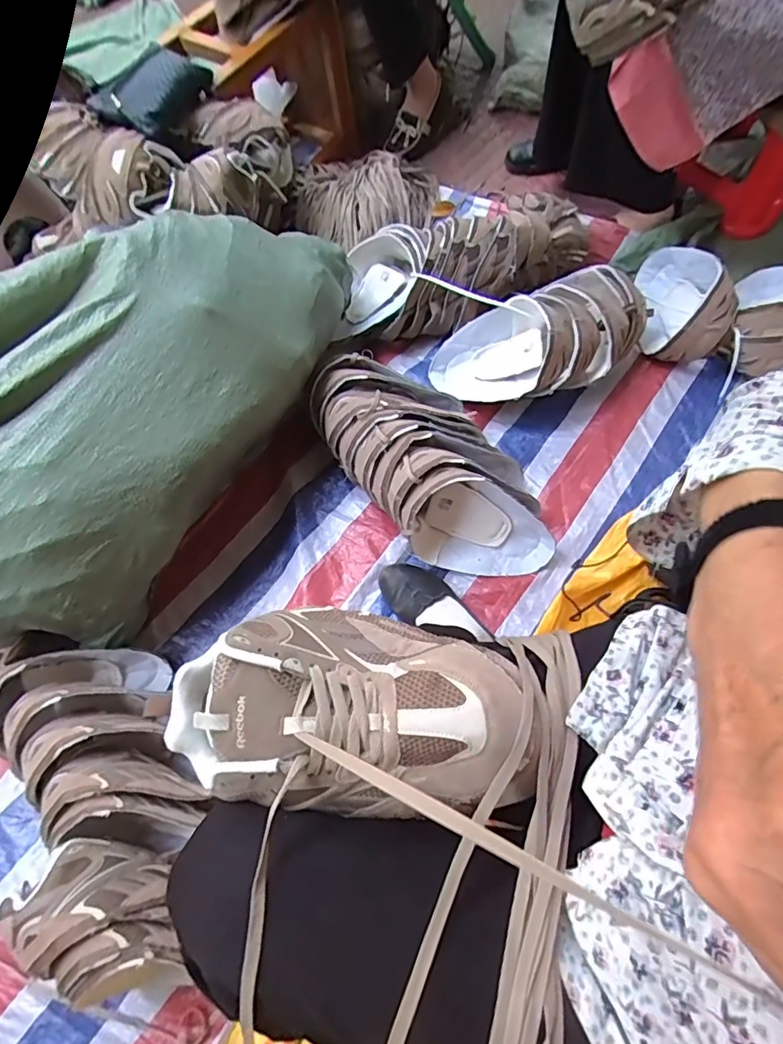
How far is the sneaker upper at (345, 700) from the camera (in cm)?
36.2
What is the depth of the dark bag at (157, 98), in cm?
86.9
